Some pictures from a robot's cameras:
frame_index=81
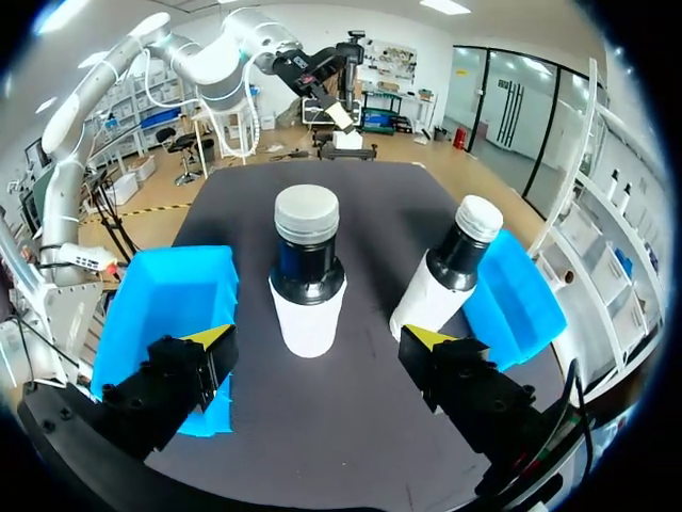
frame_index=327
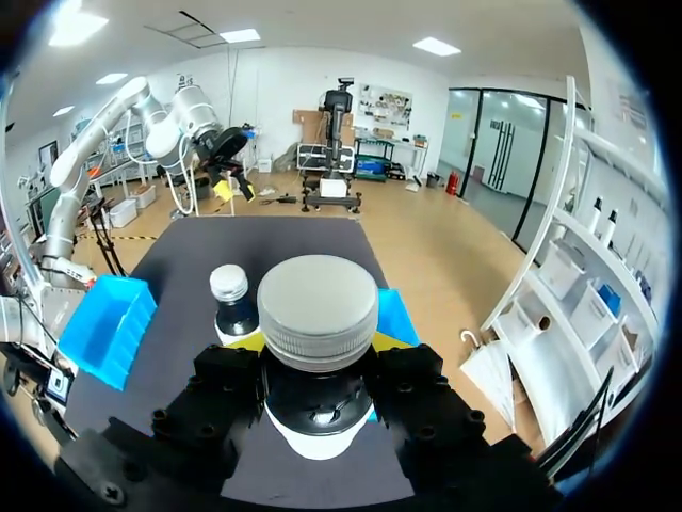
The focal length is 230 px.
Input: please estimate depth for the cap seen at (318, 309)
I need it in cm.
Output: 7.0 cm
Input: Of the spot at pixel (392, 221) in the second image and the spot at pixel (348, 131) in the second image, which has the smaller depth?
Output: the spot at pixel (392, 221) in the second image
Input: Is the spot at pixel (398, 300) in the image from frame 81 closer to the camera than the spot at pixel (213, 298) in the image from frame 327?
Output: yes
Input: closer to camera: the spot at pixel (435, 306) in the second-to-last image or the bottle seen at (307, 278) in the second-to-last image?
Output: the bottle seen at (307, 278) in the second-to-last image
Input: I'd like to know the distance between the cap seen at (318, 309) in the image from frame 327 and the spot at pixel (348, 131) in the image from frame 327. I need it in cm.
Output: 367.8 cm
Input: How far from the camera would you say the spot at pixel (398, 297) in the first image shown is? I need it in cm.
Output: 32.2 cm
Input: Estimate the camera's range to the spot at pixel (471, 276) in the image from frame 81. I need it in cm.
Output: 17.5 cm
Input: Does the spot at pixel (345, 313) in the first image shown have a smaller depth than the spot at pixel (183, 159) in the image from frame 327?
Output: yes
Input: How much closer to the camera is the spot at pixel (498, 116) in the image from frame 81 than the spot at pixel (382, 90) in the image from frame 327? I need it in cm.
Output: 95.7 cm
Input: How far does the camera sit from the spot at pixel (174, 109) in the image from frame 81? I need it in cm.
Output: 271.0 cm
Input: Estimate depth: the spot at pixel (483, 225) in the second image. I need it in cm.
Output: 282.8 cm
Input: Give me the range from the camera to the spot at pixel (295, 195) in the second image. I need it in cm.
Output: 290.6 cm
